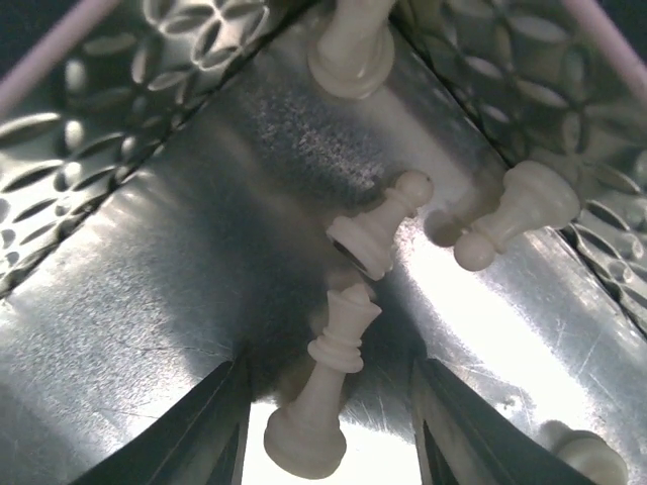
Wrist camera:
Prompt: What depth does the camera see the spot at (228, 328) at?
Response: 10 centimetres.

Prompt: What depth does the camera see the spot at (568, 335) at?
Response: 10 centimetres.

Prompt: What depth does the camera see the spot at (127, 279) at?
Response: 10 centimetres.

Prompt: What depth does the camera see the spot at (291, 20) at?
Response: 8 centimetres.

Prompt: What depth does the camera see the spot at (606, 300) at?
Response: 9 centimetres.

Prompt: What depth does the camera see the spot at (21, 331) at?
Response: 10 centimetres.

